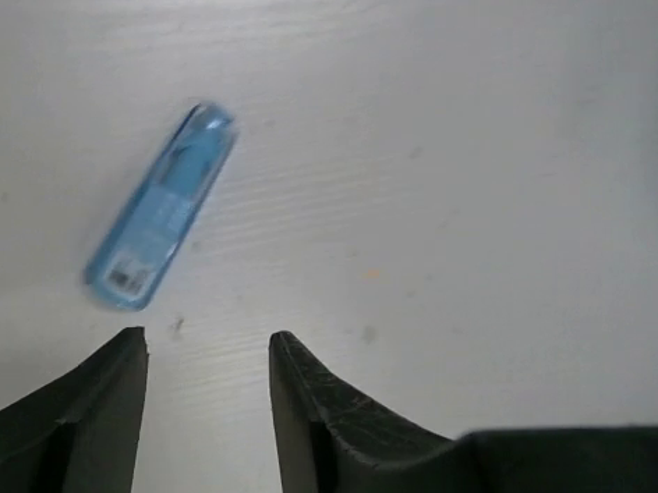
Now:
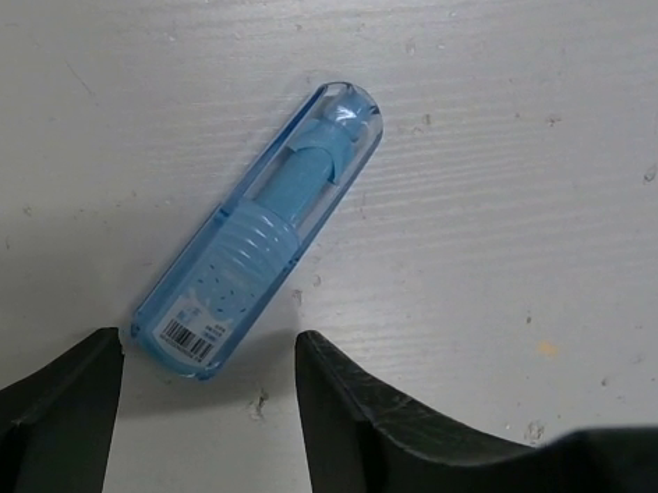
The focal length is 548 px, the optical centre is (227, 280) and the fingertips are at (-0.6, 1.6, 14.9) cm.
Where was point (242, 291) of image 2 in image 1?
[159, 244]
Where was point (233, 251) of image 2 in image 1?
[150, 218]
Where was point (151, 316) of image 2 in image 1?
[100, 268]
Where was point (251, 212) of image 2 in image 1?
[159, 192]
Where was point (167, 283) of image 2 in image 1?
[109, 242]
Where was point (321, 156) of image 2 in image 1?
[199, 152]
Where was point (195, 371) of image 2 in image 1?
[133, 303]
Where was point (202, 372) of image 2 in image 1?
[138, 304]
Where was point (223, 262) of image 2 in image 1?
[144, 226]
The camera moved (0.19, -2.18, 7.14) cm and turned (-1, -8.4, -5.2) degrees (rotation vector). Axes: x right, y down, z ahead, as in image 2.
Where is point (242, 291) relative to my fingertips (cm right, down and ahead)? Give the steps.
In image 1: (159, 244)
Lens distortion: small
Corrected for the turn = (159, 244) rotated by (1, 8.4, 5.2) degrees = (243, 232)
Disparity in y = 232 - 291 = -59 px
Pixels from centre = 232 - 280 = -48 px
Depth = (focal length * move down - pixels from centre * move ahead) / disparity = (548 * (-2.18) - (-48) * 7.14) / (-59) = (-1194.64 - (-342.72)) / (-59) = -851.92 / (-59) = 14.4 cm
Right of the camera = (x - centre x) * depth / focal length = (242 - 227) * 14.4 / 548 = 0.4 cm
Down from the camera = (y - centre y) * depth / focal length = (291 - 280) * 14.4 / 548 = 0.3 cm
From the fingertips = (right, down, depth) - fingertips = (0.4, 0.3, 14.4) - (-0.6, 1.6, 14.9) = (1.0, -1.3, -0.5) cm
Would the fingertips close on that exact spot? maybe
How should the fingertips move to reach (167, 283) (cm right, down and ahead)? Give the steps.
In image 1: (109, 242)
Lens distortion: small
Corrected for the turn = (109, 242) rotated by (1, 8.4, 5.2) degrees = (195, 226)
Disparity in y = 226 - 283 = -57 px
Pixels from centre = 226 - 280 = -54 px
Depth = (focal length * move down - pixels from centre * move ahead) / disparity = (548 * (-2.18) - (-54) * 7.14) / (-57) = (-1194.64 - (-385.56)) / (-57) = -809.08 / (-57) = 14.2 cm
Right of the camera = (x - centre x) * depth / focal length = (167 - 227) * 14.2 / 548 = -1.6 cm
Down from the camera = (y - centre y) * depth / focal length = (283 - 280) * 14.2 / 548 = 0.1 cm
From the fingertips = (right, down, depth) - fingertips = (-1.6, 0.1, 14.2) - (-0.6, 1.6, 14.9) = (-1.0, -1.5, -0.7) cm
Would the fingertips close on that exact spot? maybe
